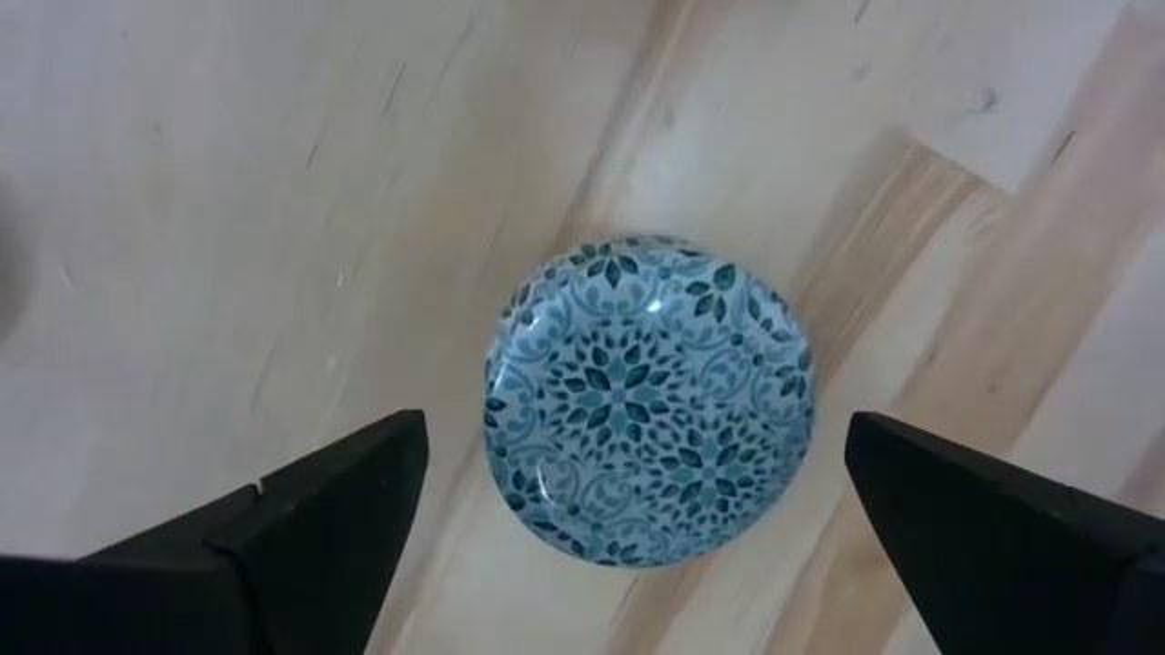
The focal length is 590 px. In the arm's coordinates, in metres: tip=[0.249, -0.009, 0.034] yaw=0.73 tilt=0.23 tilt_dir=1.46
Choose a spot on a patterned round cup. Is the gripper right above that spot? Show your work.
Patterned round cup: pixel (648, 364)
Going straight down, the gripper lands at: (642, 436)
Offset right in the image ≈ -0.001 m
Offset up in the image ≈ 0.016 m
Image right, in the arm's axes = (cos(yaw), sin(yaw)) = (cos(0.73), sin(0.73)) = (0.745, 0.667)
Image up, in the arm's axes = (-sin(yaw), cos(yaw)) = (-0.667, 0.745)
Move = offset right * image right + offset up * image up = -0.001 * (0.745, 0.667) + 0.016 * (-0.667, 0.745) = (-0.011, 0.011) m
New position = tip + move = (0.249, -0.009) + (-0.011, 0.011) = (0.238, 0.002) m
Length of the move = sqrt((-0.011)^2 + 0.011^2) = 0.016 m
Lined up (within 0.02 m)? 0.016 < 0.02, so yes
